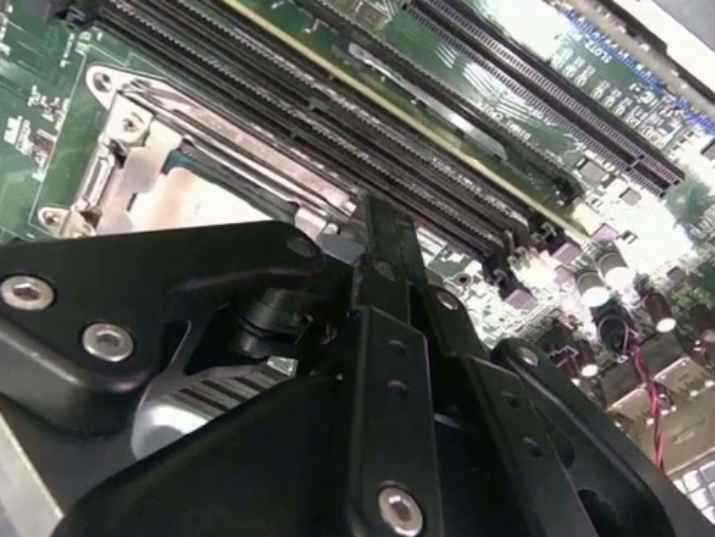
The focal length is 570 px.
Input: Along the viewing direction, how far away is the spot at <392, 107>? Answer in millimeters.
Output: Roughly 158 mm.
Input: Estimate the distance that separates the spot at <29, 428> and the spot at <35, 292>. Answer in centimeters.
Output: My estimate is 1.6 cm.
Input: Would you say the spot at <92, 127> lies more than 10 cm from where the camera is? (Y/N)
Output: Y
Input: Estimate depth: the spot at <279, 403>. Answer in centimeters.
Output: Close to 7.9 cm.
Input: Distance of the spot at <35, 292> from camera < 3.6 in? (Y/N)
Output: Y
